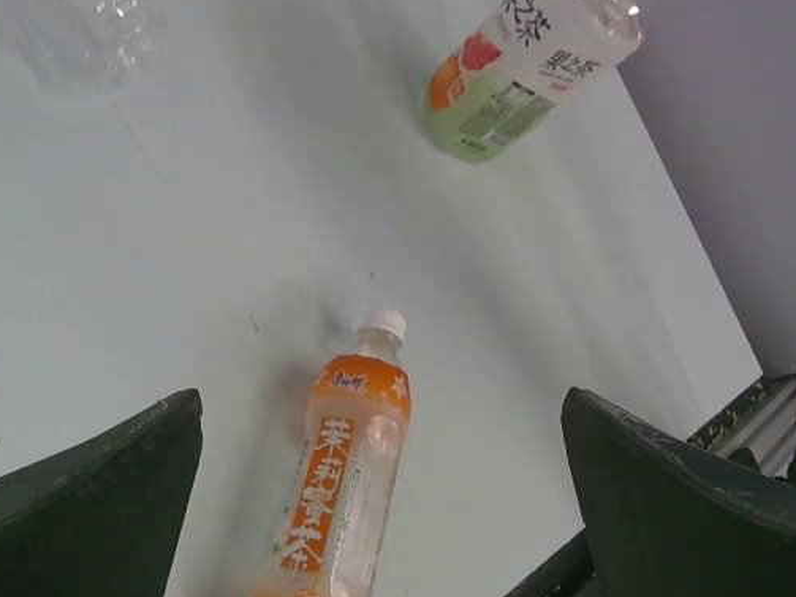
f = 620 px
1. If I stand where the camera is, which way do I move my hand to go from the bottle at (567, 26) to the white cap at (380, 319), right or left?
left
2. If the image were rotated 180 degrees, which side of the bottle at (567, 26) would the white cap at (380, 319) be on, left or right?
right
